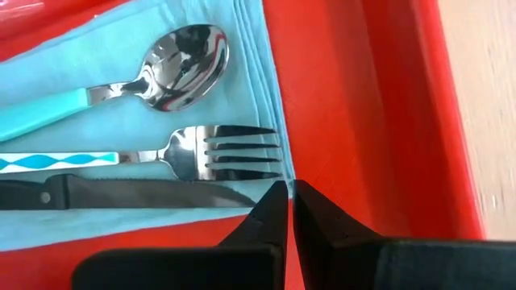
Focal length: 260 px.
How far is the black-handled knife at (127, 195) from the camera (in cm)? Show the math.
Physical size ≈ 1.6 cm
Opposite edges: (127, 180), (127, 207)
Size in pixels = 207 - 180 = 27 px
Distance from the camera = focal length × physical size / size in pixels = 260 × 1.6 / 27 = 15.4 cm
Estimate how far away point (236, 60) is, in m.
0.131
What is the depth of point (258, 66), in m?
0.129
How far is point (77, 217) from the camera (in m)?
0.158
